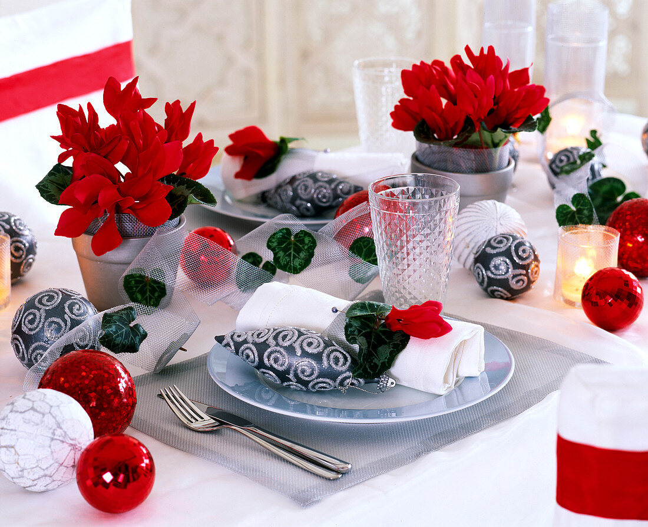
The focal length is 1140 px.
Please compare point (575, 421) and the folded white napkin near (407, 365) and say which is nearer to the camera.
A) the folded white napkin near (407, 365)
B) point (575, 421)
B) point (575, 421)
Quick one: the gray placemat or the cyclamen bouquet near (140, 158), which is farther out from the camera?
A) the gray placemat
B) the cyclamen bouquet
B) the cyclamen bouquet
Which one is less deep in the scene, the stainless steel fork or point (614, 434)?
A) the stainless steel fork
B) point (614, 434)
B) point (614, 434)
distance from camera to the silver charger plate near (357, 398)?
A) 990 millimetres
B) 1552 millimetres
A) 990 millimetres
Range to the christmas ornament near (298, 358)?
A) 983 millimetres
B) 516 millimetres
A) 983 millimetres
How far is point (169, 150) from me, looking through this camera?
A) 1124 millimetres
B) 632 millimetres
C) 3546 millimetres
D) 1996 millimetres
A) 1124 millimetres
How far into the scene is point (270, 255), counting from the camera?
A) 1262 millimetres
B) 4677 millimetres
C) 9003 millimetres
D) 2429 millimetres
A) 1262 millimetres
